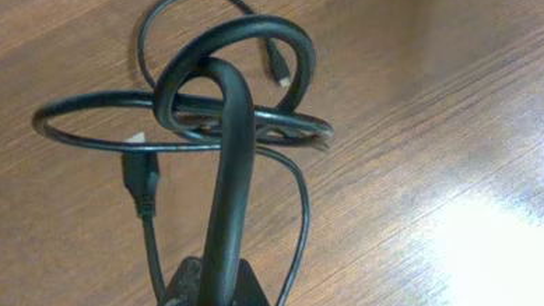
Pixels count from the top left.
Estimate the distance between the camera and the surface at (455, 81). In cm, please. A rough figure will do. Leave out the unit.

48

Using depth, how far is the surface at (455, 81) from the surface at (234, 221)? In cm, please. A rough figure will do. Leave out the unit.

45

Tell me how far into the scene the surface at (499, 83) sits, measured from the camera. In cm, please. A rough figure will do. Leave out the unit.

49

